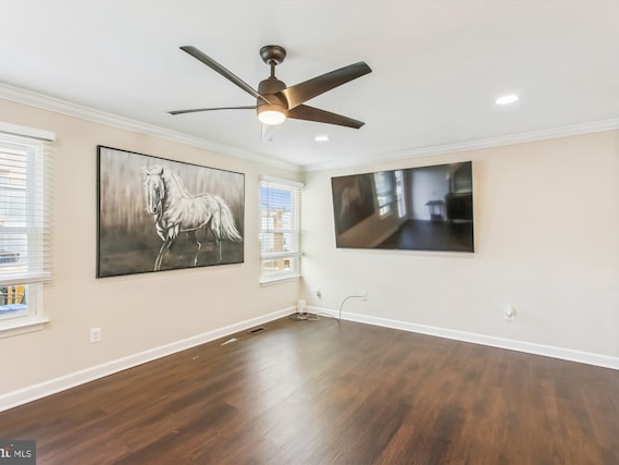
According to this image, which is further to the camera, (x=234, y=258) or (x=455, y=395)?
(x=234, y=258)

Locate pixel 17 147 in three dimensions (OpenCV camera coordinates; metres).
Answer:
(-2.28, -0.66, 2.52)

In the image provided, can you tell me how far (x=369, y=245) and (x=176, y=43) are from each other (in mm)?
3483

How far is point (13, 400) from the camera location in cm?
245

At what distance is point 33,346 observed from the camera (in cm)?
257

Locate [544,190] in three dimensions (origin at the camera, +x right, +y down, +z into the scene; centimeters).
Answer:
(253, -46, 349)

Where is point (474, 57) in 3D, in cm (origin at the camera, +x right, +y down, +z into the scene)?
(103, -109, 202)

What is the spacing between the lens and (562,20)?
1666 millimetres

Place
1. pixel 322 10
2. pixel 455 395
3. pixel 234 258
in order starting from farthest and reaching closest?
pixel 234 258, pixel 455 395, pixel 322 10

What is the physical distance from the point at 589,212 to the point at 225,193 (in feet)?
13.1

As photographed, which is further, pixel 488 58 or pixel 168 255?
pixel 168 255

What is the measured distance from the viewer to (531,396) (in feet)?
8.60

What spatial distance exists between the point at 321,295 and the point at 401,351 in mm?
1802

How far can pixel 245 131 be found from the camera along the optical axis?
3489 mm

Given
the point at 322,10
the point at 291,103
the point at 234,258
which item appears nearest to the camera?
the point at 322,10

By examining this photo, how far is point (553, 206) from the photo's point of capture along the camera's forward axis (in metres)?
3.45

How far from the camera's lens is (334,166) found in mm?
5005

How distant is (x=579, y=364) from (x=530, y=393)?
107cm

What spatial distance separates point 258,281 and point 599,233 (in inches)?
155

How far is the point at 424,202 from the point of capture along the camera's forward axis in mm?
4100

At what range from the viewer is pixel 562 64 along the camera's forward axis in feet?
6.90

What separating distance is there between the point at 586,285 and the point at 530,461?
223 centimetres
